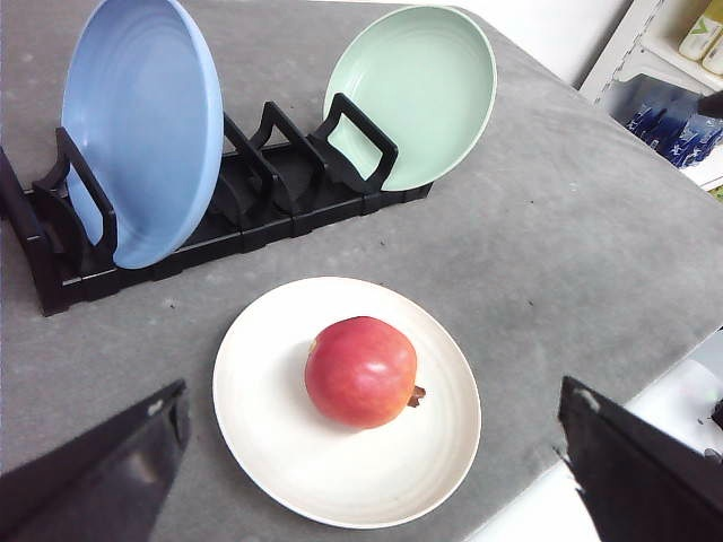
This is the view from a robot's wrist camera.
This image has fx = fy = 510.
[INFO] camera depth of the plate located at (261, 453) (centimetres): 35
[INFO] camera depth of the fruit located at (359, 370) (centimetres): 34
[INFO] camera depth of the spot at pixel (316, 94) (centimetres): 69
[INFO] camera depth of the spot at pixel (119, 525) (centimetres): 9
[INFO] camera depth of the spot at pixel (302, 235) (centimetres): 51
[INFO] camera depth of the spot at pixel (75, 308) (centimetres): 39
